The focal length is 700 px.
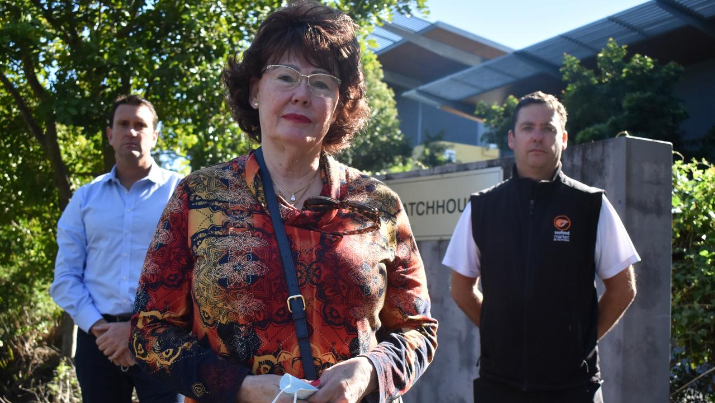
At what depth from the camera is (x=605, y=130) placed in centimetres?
2283

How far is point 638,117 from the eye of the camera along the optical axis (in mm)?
22984

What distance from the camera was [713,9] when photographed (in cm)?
2602

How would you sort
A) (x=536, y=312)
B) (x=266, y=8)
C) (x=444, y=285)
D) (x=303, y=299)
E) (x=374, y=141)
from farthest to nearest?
1. (x=374, y=141)
2. (x=266, y=8)
3. (x=444, y=285)
4. (x=536, y=312)
5. (x=303, y=299)

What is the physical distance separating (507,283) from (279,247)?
1908 mm

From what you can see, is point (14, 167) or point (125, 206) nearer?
point (125, 206)

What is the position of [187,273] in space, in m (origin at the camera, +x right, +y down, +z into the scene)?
(-0.51, 0.21, 2.09)

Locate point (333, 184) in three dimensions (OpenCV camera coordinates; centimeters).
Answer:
(-8, -6, 230)

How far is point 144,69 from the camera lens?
6461mm

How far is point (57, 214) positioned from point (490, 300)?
624cm

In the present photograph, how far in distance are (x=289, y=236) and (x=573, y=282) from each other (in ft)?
6.44

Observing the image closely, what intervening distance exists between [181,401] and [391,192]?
1846mm

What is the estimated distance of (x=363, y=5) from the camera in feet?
24.6

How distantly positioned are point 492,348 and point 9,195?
254 inches

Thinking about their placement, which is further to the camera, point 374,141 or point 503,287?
point 374,141

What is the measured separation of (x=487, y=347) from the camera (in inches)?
146

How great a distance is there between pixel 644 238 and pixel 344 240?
114 inches

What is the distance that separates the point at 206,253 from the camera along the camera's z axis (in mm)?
2035

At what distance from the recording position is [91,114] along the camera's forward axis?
6309mm

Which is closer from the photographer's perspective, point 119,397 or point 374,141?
point 119,397

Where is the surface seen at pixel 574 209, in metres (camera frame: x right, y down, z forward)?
(1.12, 0.04, 3.64)

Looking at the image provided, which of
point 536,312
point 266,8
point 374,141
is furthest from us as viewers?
point 374,141

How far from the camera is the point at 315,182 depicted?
234 centimetres
